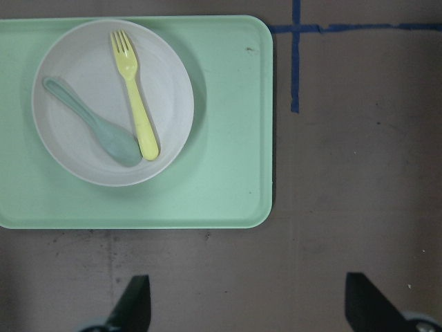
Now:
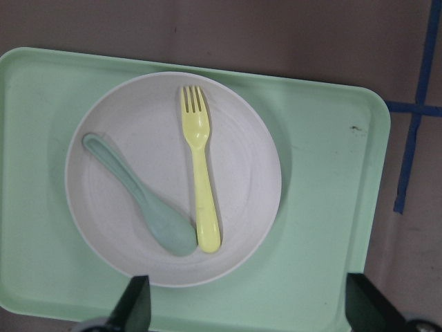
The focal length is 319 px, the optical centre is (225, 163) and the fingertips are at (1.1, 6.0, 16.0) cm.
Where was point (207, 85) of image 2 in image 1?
[129, 28]
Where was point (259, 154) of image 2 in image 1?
[177, 78]
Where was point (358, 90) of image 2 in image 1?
[245, 18]
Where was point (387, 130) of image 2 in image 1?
[270, 47]
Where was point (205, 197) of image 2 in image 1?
[140, 116]
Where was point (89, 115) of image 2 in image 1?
[44, 61]
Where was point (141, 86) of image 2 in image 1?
[80, 34]
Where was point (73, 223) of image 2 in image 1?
[46, 152]
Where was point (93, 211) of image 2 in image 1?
[59, 138]
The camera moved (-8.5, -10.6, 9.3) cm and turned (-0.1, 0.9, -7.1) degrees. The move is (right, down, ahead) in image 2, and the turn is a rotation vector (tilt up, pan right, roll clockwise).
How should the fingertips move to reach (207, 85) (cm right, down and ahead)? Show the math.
Same point in image 1: (129, 28)
Lens distortion: small
Without the rotation = (129, 28) rotated by (0.1, -0.9, 7.1) degrees = (141, 16)
Shift in y = 16 - 85 = -69 px
Pixels from centre = 16 - 163 = -147 px
Depth = (focal length · move down - pixels from centre · move ahead) / shift = (319 · (-10.6) - (-147) · 9.3) / (-69) = (-3381.4 - (-1367.1)) / (-69) = -2014.3 / (-69) = 29.2 cm
Right of the camera = (x - centre x) · depth / focal length = (207 - 225) · 29.2 / 319 = -1.6 cm
Down from the camera = (y - centre y) · depth / focal length = (85 - 163) · 29.2 / 319 = -7.1 cm
From the fingertips = (right, down, depth) - fingertips = (-1.6, -7.1, 29.2) - (1.1, 6.0, 16.0) = (-2.7, -13.1, 13.2) cm
Is that point where the fingertips would close? no
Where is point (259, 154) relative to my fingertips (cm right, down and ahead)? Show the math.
Same point in image 1: (177, 78)
Lens distortion: small
Without the rotation = (177, 78) rotated by (0.1, -0.9, 7.1) degrees = (183, 72)
Shift in y = 72 - 154 = -82 px
Pixels from centre = 72 - 163 = -91 px
Depth = (focal length · move down - pixels from centre · move ahead) / shift = (319 · (-10.6) - (-91) · 9.3) / (-82) = (-3381.4 - (-846.3)) / (-82) = -2535.1 / (-82) = 30.9 cm
Right of the camera = (x - centre x) · depth / focal length = (259 - 225) · 30.9 / 319 = 3.3 cm
Down from the camera = (y - centre y) · depth / focal length = (154 - 163) · 30.9 / 319 = -0.9 cm
From the fingertips = (right, down, depth) - fingertips = (3.3, -0.9, 30.9) - (1.1, 6.0, 16.0) = (2.2, -6.9, 14.9) cm
Is that point where the fingertips would close? no
